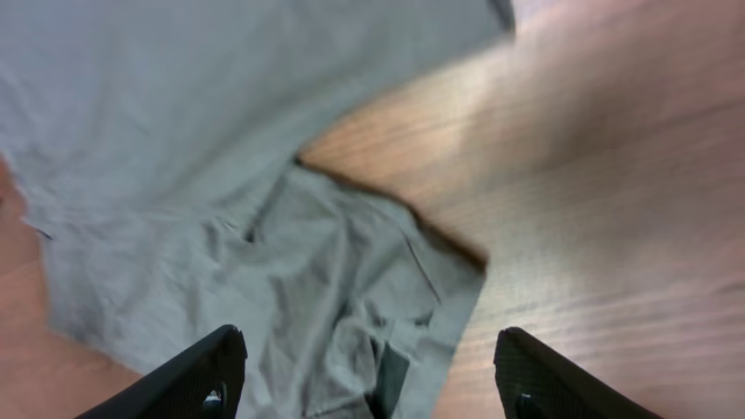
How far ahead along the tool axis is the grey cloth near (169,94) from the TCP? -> 23.8 centimeters
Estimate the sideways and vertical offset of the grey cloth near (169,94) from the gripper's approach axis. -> 16.2 centimeters to the left, then 2.9 centimeters up
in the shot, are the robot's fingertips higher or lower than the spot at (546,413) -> higher
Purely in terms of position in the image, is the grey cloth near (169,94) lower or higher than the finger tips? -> higher
